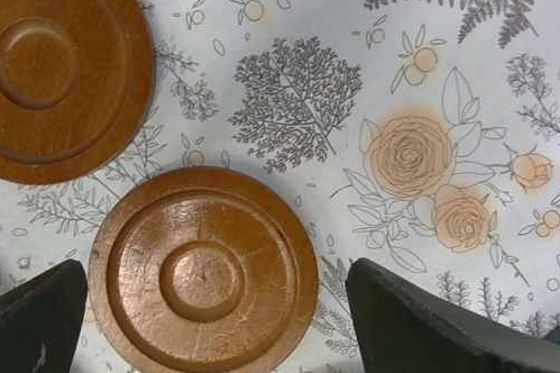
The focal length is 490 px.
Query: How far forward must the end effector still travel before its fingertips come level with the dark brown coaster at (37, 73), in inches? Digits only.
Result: 4.3
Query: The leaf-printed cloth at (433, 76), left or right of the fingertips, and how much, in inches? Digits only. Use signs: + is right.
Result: +3.9
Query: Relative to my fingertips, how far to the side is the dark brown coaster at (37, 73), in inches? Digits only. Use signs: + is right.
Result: -3.3
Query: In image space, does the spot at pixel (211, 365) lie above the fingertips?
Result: no
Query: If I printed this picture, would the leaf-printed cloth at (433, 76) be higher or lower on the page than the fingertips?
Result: higher
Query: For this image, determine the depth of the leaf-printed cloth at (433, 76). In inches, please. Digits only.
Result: 8.7
